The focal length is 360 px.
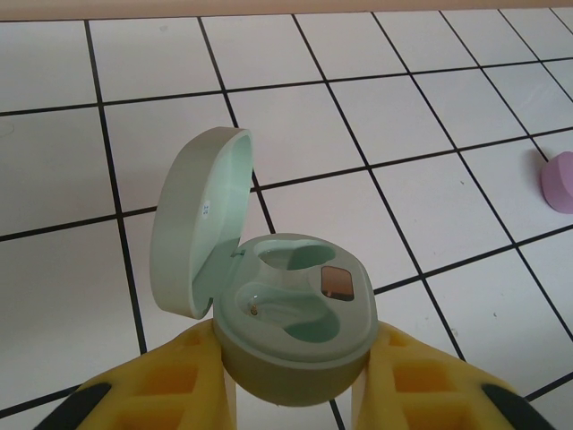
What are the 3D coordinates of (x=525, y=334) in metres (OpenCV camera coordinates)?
(0.181, 0.088, 0.264)

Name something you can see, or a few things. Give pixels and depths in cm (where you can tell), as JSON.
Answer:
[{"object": "lid", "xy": [198, 219]}, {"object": "mint charging case", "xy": [295, 313], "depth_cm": 8.6}]

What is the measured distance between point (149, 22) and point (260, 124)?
148 mm

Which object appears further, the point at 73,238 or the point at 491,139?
the point at 491,139

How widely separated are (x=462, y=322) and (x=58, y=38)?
0.395 m

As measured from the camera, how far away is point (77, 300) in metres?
0.212

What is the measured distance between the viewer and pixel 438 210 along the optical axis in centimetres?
29.8

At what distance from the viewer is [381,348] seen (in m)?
0.078

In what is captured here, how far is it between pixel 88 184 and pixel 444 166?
295 mm

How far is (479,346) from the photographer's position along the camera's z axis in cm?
25.2

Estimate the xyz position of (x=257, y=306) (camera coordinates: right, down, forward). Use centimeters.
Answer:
(-0.7, 2.2, 8.7)

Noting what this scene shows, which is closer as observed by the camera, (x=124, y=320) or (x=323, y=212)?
(x=124, y=320)

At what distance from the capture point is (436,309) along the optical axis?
258mm

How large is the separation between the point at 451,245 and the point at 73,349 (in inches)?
10.82

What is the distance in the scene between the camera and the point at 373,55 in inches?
14.65

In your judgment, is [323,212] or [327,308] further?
[323,212]

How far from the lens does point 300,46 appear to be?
0.355m

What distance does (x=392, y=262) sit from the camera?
10.54 inches
